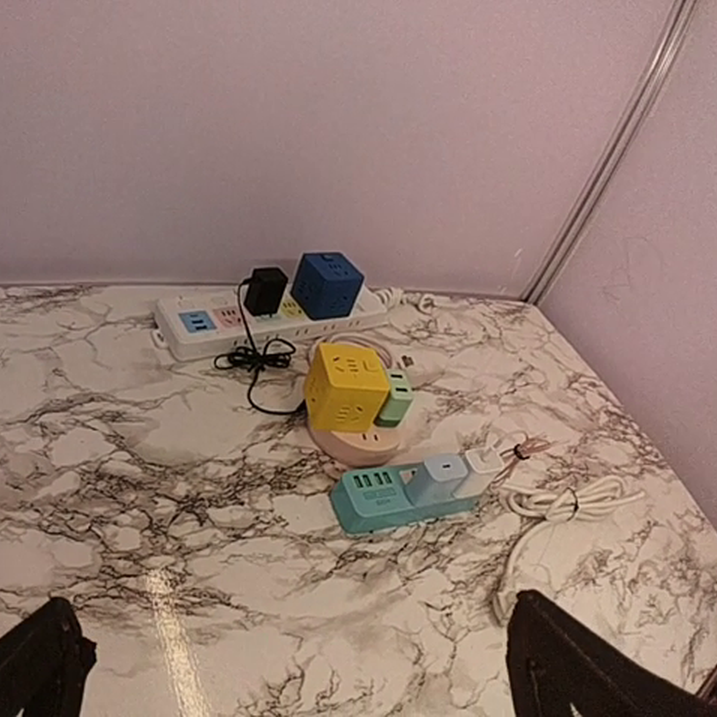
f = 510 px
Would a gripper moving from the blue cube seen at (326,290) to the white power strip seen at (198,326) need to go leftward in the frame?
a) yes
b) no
a) yes

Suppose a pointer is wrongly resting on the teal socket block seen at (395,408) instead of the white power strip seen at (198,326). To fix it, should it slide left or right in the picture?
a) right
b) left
b) left

